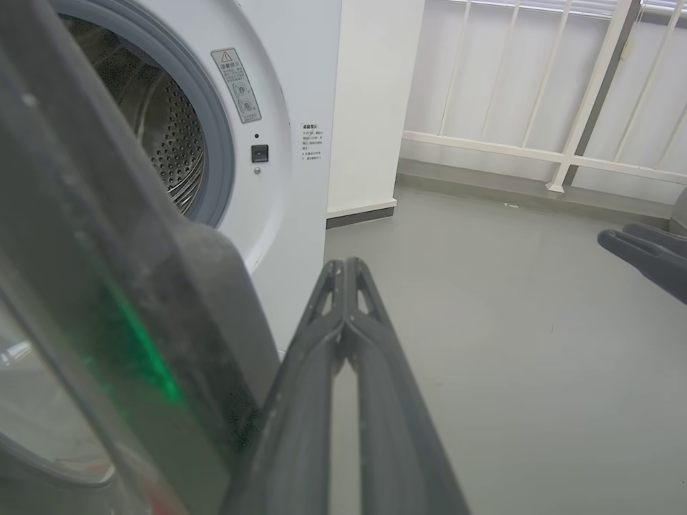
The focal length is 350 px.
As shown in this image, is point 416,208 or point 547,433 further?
point 416,208

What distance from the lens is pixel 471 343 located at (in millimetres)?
884

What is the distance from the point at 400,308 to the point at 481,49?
138.9 cm

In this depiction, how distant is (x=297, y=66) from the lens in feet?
1.328

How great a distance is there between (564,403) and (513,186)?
1332mm

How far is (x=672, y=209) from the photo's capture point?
1.671 meters

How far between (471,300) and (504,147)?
1141mm

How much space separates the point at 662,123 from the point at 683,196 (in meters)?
0.372

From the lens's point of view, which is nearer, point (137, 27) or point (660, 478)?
point (137, 27)

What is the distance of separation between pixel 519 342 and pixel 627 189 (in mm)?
1455

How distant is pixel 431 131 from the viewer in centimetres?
184.7

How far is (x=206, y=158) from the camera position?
43.4 cm

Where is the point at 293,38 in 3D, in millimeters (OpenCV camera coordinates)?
(-57, -248, 388)

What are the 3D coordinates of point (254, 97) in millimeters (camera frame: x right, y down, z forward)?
(-107, -192, 416)

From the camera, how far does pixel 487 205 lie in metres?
1.679

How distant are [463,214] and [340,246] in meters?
0.656

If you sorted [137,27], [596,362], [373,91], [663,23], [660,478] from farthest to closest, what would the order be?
[663,23] → [373,91] → [596,362] → [660,478] → [137,27]

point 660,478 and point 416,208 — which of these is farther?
point 416,208

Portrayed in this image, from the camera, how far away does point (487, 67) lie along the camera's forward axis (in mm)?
1637

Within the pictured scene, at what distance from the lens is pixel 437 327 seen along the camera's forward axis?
92.0 centimetres

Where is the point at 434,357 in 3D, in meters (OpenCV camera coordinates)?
(0.216, 0.239, 0.833)

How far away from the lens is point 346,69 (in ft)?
3.425

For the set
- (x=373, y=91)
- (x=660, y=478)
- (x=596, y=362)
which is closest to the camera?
(x=660, y=478)
